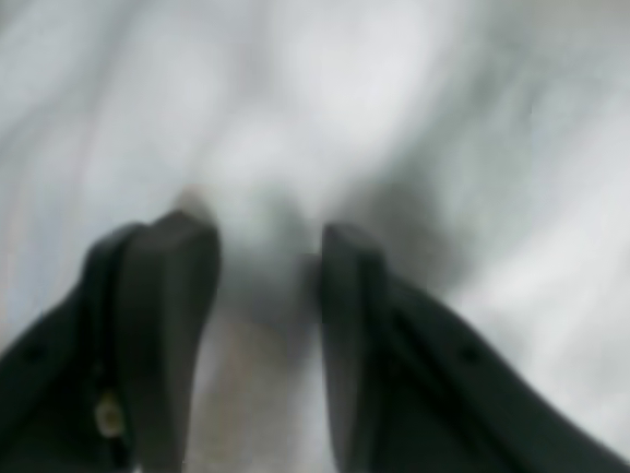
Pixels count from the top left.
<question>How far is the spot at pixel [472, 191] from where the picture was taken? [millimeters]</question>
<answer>145</answer>
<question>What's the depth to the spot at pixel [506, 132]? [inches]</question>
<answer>5.7</answer>
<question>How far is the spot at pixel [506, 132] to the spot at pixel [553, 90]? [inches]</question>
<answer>0.5</answer>
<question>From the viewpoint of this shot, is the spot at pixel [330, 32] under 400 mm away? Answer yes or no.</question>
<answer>yes</answer>
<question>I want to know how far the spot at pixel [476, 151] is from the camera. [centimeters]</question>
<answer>14.7</answer>
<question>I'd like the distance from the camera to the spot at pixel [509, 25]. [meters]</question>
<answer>0.151</answer>
